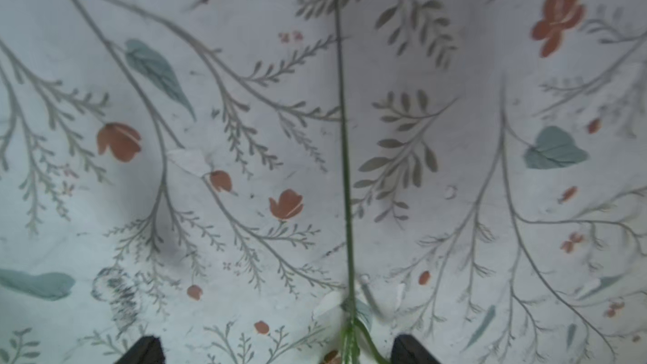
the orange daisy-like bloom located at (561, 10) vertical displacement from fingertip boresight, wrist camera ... 4 inches up
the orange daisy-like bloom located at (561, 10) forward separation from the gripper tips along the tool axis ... 2 inches
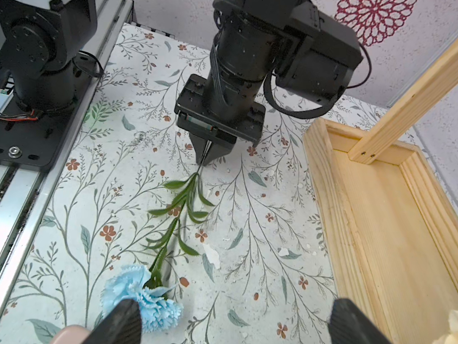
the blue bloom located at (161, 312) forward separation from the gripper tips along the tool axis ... 4 inches
